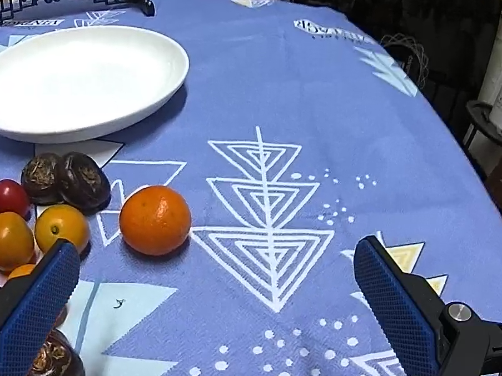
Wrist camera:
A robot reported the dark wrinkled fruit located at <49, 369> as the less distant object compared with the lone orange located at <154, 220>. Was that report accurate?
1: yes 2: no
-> 1
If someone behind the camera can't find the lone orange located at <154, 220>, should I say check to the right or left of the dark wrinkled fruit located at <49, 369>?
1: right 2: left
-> 1
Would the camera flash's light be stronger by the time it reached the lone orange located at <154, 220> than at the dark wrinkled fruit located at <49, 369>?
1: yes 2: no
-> 2
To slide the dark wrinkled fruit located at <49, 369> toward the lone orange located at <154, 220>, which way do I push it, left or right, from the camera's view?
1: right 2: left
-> 1
